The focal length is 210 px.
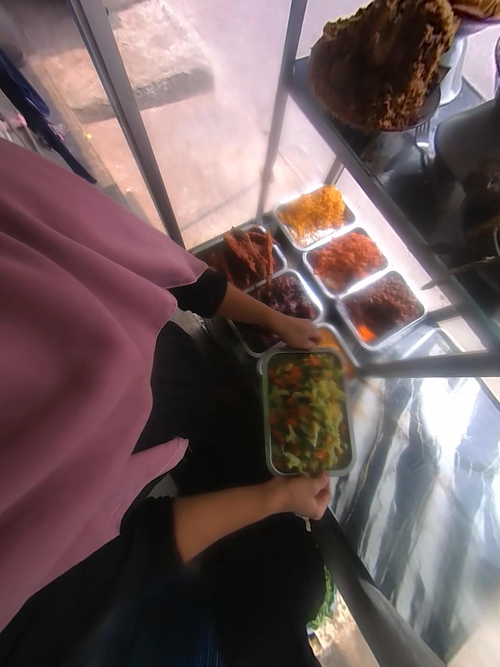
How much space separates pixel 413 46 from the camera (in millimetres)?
233

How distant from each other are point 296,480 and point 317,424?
0.11 m

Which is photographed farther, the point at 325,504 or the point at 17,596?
the point at 325,504

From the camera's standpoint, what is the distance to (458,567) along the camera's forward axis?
19.96 inches

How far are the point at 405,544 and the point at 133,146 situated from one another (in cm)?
100.9

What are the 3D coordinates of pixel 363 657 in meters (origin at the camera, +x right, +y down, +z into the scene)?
(0.551, 1.569, 1.015)

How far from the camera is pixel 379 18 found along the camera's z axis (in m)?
0.23

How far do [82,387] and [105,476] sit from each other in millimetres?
75

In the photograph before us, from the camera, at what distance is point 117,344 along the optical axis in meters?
0.16

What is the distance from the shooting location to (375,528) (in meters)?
0.52

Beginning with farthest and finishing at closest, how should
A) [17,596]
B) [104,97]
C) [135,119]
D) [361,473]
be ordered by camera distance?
[104,97]
[361,473]
[135,119]
[17,596]

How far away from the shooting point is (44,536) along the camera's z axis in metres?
0.12

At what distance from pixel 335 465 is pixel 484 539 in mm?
484

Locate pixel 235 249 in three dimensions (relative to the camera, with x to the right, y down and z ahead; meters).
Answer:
(-0.040, -0.228, 0.569)

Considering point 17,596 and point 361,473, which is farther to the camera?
point 361,473

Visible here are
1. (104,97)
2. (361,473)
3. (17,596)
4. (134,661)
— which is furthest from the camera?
(104,97)

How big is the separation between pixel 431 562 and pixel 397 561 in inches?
3.41

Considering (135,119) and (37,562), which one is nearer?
(37,562)

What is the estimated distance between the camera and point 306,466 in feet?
1.36

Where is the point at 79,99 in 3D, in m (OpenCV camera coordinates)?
(-1.181, -1.613, 1.450)

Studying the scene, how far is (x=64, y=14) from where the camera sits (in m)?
1.34

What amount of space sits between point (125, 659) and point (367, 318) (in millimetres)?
1303

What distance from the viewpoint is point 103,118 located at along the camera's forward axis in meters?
1.48
